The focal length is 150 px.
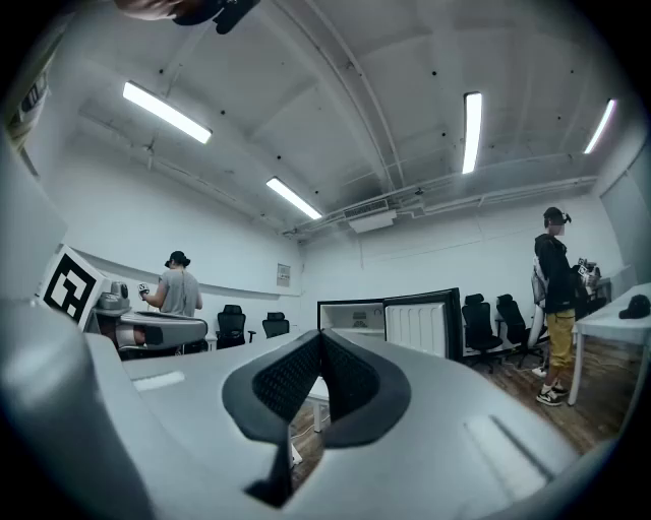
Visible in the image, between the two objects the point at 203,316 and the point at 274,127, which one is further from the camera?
the point at 203,316

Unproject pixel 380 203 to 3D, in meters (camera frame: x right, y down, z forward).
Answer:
(1.004, -0.939, 2.567)

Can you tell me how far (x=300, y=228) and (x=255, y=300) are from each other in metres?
1.960

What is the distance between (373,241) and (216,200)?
3335 millimetres

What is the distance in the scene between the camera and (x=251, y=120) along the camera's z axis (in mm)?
1540

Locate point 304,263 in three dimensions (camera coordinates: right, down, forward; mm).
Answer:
(-541, 197, 4193)

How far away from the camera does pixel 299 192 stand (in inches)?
110.01

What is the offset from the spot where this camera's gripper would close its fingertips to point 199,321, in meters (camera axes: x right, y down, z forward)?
(-0.157, 0.033, 0.055)

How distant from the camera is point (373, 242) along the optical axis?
10.739 ft

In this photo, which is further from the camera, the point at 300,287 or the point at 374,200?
the point at 300,287

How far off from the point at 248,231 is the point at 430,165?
3.836 metres

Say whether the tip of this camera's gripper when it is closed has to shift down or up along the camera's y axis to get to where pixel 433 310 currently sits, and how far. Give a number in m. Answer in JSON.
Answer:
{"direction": "down", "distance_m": 0.118}

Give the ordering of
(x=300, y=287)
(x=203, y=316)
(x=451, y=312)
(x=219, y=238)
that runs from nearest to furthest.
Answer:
1. (x=451, y=312)
2. (x=203, y=316)
3. (x=219, y=238)
4. (x=300, y=287)

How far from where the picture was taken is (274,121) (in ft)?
5.281

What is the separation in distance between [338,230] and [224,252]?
102.42 inches

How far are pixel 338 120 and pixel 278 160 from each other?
3.748 ft

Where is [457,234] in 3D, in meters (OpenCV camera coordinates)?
(2.505, -0.421, 2.364)

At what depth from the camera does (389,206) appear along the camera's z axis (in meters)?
2.674

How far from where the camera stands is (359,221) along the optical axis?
2942 mm

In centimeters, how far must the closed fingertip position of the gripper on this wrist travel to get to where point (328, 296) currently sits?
356.7

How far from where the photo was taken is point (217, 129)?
1397 mm

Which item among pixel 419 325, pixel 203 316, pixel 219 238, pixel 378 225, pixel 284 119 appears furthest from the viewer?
pixel 378 225

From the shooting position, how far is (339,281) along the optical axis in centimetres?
349.9

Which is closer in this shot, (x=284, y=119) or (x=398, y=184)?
(x=284, y=119)

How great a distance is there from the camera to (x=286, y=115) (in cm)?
155.7

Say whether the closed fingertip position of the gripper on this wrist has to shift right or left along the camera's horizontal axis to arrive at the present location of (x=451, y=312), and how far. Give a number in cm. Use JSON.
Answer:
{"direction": "right", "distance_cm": 35.4}

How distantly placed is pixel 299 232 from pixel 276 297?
64.47 inches
